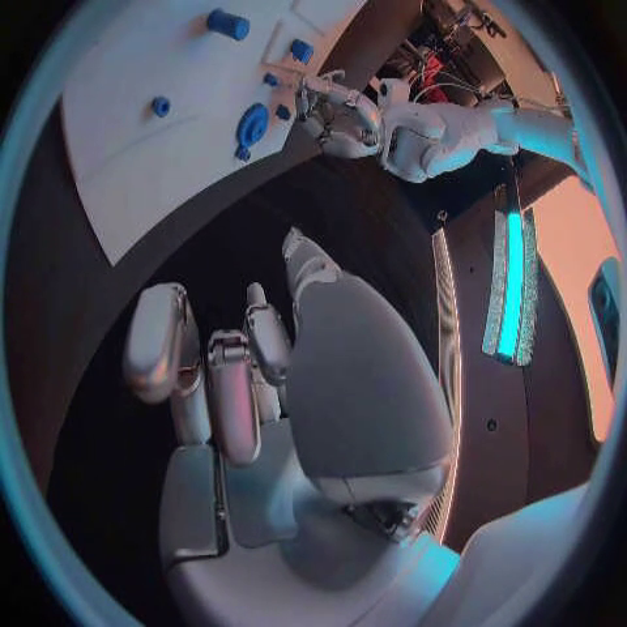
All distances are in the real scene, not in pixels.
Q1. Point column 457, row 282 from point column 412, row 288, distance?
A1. Measured point to point, point column 457, row 282 and point column 412, row 288 are 0.8 m apart.

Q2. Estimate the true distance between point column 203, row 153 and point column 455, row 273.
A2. Point column 455, row 273 lies at a distance from point column 203, row 153 of about 2.4 m.

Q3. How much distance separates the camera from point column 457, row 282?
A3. The camera's distance to point column 457, row 282 comes out to 1.6 m.

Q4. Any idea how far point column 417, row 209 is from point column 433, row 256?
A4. distance from point column 417, row 209 to point column 433, row 256 is roughly 0.7 m

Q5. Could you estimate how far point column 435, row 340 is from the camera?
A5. Point column 435, row 340 lies at roughly 1.5 m from the camera.

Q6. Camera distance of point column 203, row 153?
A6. The distance from the camera to point column 203, row 153 is 0.2 m.

